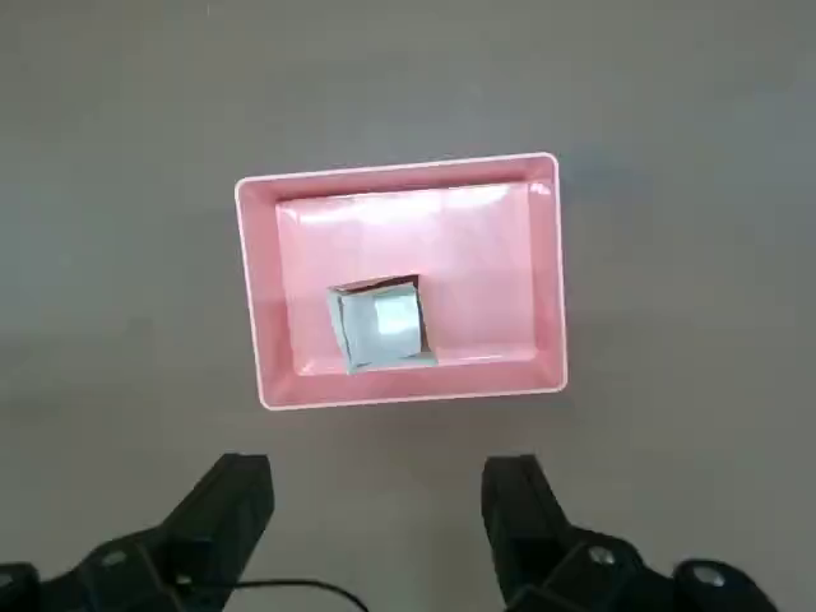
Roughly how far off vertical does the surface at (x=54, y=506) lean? About 90°.
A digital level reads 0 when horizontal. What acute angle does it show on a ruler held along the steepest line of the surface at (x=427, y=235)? About 0°.
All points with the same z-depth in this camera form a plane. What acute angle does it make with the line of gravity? About 83°.
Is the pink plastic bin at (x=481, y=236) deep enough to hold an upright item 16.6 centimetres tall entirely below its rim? No.
